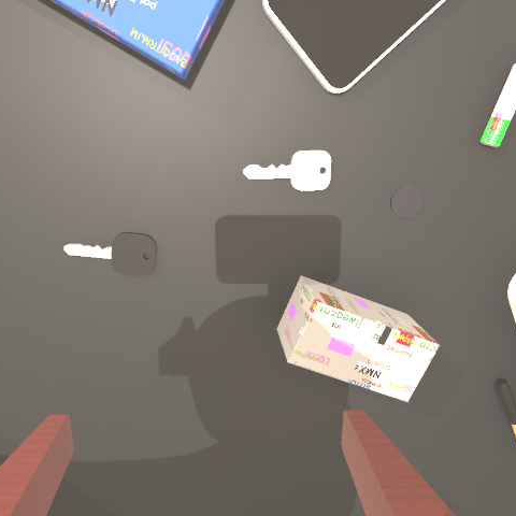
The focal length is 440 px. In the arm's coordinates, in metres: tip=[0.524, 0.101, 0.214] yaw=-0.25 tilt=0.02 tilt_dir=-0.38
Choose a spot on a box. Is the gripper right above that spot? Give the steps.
Box: pixel (355, 340)
Where the gripper would land: (209, 234)
Offset right in the image ~ 0.080 m
Offset up in the image ~ -0.051 m
Image right, in the arm's axes = (cos(yaw), sin(yaw)) = (cos(-0.25), sin(-0.25)) = (0.969, -0.247)
Image up, in the arm's axes = (-sin(yaw), cos(yaw)) = (0.247, 0.969)
Move = offset right * image right + offset up * image up = 0.080 * (0.969, -0.247) + (-0.051) * (0.247, 0.969) = (0.065, -0.069) m
Target = tip + move = (0.524, 0.101) + (0.065, -0.069) = (0.589, 0.032) m
Distance to move = sqrt(0.065**2 + (-0.069)**2) = 0.095 m
Lined up (within 0.02 m)? 0.095 >= 0.02, so no
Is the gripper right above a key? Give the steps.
Key: pixel (123, 253)
Where the gripper would land: (209, 234)
Offset right in the image ~ -0.053 m
Offset up in the image ~ -0.009 m
Image right, in the arm's axes = (cos(yaw), sin(yaw)) = (cos(-0.25), sin(-0.25)) = (0.969, -0.247)
Image up, in the arm's axes = (-sin(yaw), cos(yaw)) = (0.247, 0.969)
Move = offset right * image right + offset up * image up = -0.053 * (0.969, -0.247) + (-0.009) * (0.247, 0.969) = (-0.054, 0.004) m
Target = tip + move = (0.524, 0.101) + (-0.054, 0.004) = (0.470, 0.105) m
Distance to move = sqrt((-0.054)**2 + 0.004**2) = 0.054 m
Lined up (within 0.02 m)? 0.054 >= 0.02, so no
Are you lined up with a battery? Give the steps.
Battery: pixel (506, 104)
Where the gripper would land: (209, 234)
Offset right in the image ~ 0.168 m
Offset up in the image ~ 0.075 m
Image right, in the arm's axes = (cos(yaw), sin(yaw)) = (cos(-0.25), sin(-0.25)) = (0.969, -0.247)
Image up, in the arm's axes = (-sin(yaw), cos(yaw)) = (0.247, 0.969)
Move = offset right * image right + offset up * image up = 0.168 * (0.969, -0.247) + 0.075 * (0.247, 0.969) = (0.181, 0.031) m
Target = tip + move = (0.524, 0.101) + (0.181, 0.031) = (0.705, 0.132) m
Distance to move = sqrt(0.181**2 + 0.031**2) = 0.184 m
Lined up (within 0.02 m)? 0.184 >= 0.02, so no
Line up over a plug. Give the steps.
Plug: pixel (512, 412)
Where the gripper would land: (209, 234)
Offset right in the image ~ 0.207 m
Offset up in the image ~ -0.127 m
Image right, in the arm's axes = (cos(yaw), sin(yaw)) = (cos(-0.25), sin(-0.25)) = (0.969, -0.247)
Image up, in the arm's axes = (-sin(yaw), cos(yaw)) = (0.247, 0.969)
Move = offset right * image right + offset up * image up = 0.207 * (0.969, -0.247) + (-0.127) * (0.247, 0.969) = (0.169, -0.174) m
Target = tip + move = (0.524, 0.101) + (0.169, -0.174) = (0.693, -0.073) m
Distance to move = sqrt(0.169**2 + (-0.174)**2) = 0.243 m
Lined up to begin with (within 0.02 m)? 0.243 >= 0.02, so no
